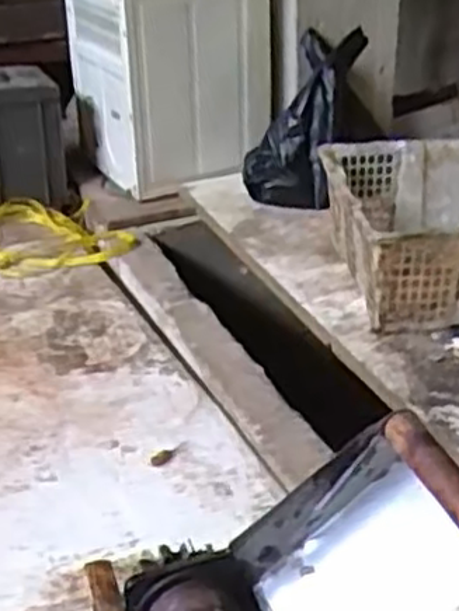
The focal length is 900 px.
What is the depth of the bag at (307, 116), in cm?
163.7
